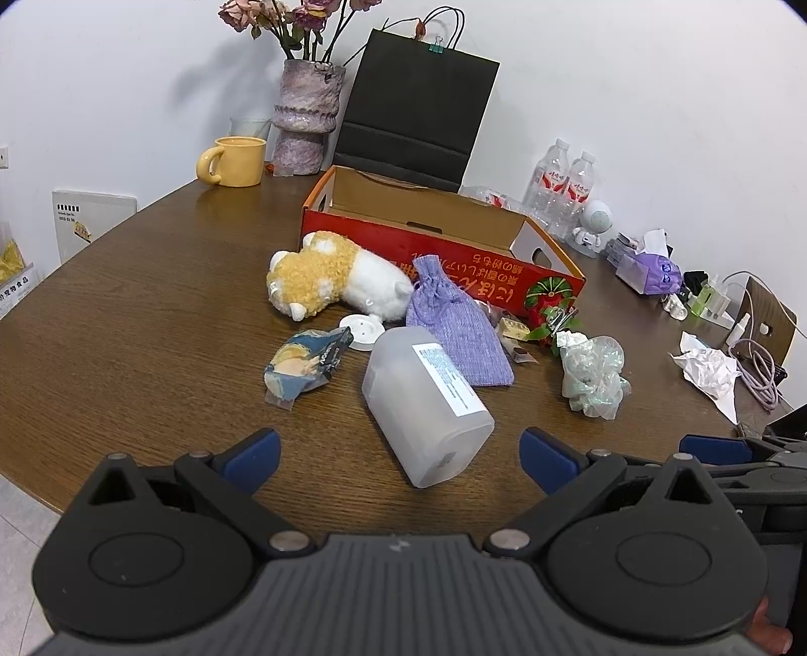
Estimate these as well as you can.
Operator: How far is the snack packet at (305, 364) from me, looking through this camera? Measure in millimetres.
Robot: 250
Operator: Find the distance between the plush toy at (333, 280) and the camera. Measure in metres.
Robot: 0.320
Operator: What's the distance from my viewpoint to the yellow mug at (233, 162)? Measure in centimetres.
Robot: 54.0
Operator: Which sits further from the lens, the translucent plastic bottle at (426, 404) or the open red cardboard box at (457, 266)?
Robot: open red cardboard box
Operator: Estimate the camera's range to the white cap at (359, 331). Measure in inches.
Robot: 12.5
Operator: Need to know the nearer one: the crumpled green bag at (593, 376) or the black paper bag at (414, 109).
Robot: crumpled green bag
